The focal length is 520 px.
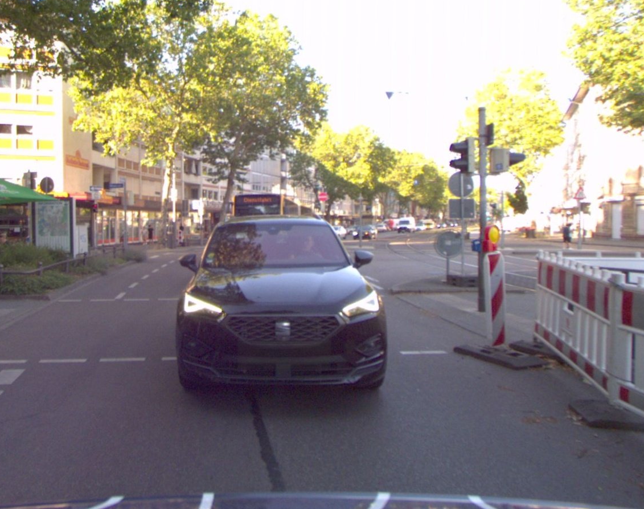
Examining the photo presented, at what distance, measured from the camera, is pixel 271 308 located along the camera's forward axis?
4.29 metres

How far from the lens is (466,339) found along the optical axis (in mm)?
7971

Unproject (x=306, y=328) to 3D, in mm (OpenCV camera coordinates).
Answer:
(-172, 558, 4047)

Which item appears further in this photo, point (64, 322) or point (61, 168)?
point (61, 168)

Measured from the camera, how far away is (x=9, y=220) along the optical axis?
28268mm

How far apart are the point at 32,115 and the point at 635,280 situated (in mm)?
31846

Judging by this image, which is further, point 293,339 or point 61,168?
point 61,168

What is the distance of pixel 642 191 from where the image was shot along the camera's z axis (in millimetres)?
47875

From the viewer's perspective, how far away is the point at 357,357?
13.5 ft

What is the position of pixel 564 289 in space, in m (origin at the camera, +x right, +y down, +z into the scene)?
(2.27, 0.34, 5.80)

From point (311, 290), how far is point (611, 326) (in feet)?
7.35

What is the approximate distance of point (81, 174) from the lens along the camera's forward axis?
1275 inches

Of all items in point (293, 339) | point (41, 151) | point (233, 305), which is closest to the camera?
point (293, 339)

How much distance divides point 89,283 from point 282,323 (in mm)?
10722

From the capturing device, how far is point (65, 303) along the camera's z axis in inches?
402

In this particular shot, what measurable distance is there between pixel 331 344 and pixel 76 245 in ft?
47.2

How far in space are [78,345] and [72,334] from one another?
838mm

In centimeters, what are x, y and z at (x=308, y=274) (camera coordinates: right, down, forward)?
(-20, 19, 517)

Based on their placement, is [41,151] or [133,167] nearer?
[41,151]

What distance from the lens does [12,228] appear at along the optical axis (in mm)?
33023

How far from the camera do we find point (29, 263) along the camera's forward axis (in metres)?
11.3

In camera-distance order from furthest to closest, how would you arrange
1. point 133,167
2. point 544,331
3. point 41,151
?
point 133,167, point 41,151, point 544,331

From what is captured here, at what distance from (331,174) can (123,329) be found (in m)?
67.2
